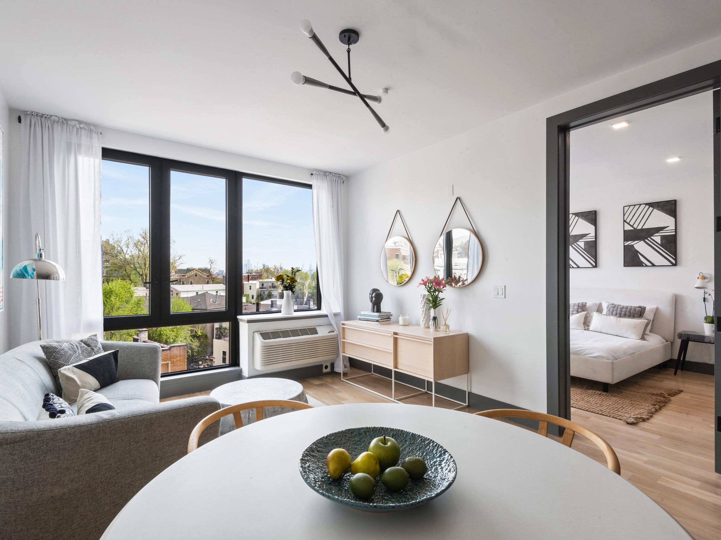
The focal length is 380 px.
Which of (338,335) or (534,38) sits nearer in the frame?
(534,38)

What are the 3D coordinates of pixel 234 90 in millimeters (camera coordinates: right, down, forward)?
(-906, -1282, 2710)

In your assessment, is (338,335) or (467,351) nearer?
(467,351)

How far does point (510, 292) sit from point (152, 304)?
3.35 meters

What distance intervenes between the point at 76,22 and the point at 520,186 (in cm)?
309

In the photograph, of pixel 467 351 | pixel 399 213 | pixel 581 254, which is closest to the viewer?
pixel 467 351

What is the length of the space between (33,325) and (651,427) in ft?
16.3

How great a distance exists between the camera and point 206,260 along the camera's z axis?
13.5 feet

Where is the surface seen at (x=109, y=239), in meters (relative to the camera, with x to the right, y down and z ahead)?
(-2.37, -0.28, 3.53)

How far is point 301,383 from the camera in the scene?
4.44 m

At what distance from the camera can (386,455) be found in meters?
0.90

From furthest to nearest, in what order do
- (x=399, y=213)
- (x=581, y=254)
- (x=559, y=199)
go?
(x=581, y=254) → (x=399, y=213) → (x=559, y=199)

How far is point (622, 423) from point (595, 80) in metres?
2.68

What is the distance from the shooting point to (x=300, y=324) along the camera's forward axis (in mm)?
4532

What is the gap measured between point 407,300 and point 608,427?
2068 millimetres

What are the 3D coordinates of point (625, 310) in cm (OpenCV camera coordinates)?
(349, 54, 520)

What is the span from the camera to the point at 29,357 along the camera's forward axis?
2244mm

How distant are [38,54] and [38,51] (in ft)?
0.09

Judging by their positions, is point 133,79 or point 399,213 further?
point 399,213

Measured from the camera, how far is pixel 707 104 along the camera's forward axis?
301cm

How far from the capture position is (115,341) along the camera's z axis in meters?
3.30

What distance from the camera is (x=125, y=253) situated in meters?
3.61

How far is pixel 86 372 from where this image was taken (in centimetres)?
246
